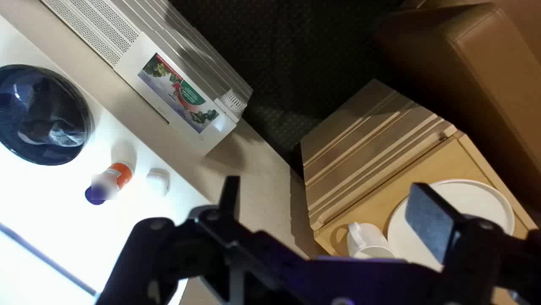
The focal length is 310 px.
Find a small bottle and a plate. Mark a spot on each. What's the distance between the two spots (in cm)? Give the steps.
Small bottle: pixel (110, 182), depth ≈ 56.1 cm
Plate: pixel (478, 200), depth ≈ 65.6 cm
Difference in the image plane ≈ 73.0 cm
Depth difference = 65.6 - 56.1 = 9.5 cm
Distance = √(difference in the image plane² + depth difference²) = √(73.0² + 9.5²) = 73.6 cm
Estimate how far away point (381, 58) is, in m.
1.28
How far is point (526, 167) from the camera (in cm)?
65.0
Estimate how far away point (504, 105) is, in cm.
59.2
